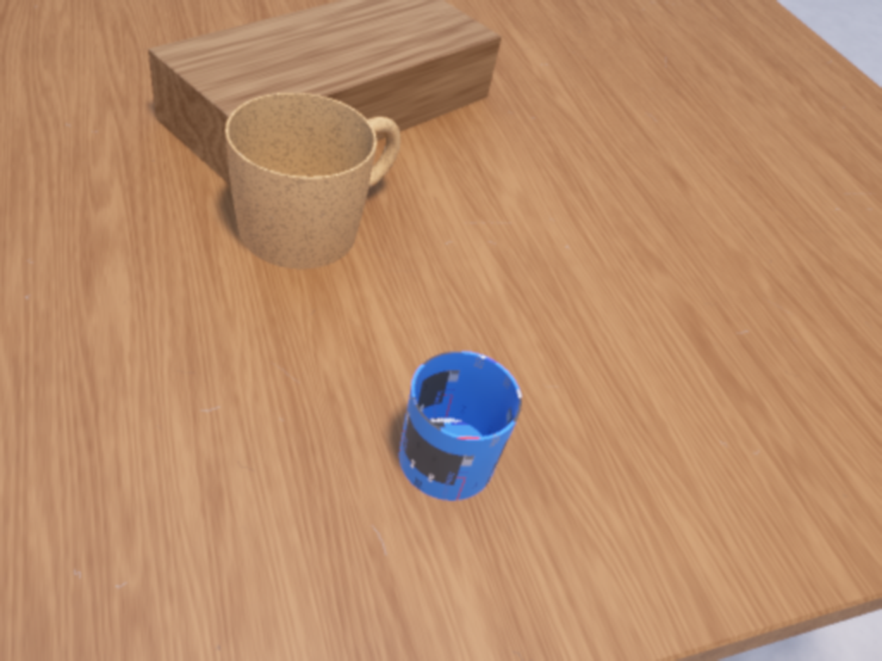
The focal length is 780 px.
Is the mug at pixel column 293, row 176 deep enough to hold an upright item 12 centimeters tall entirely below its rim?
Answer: Nope
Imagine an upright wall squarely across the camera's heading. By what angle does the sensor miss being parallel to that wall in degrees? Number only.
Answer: 46
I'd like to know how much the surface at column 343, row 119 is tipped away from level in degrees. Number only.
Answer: 88
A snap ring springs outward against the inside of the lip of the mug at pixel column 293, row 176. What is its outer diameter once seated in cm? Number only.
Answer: 9
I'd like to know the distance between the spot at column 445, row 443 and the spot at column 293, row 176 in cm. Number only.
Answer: 18
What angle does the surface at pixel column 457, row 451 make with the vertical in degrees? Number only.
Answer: 1
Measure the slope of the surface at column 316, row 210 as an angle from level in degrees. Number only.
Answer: 87
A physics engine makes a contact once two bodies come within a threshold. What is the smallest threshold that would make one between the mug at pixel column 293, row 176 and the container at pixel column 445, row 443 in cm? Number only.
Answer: 13
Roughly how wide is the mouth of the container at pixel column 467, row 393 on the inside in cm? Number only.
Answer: 5
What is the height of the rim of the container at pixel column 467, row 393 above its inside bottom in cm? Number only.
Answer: 5
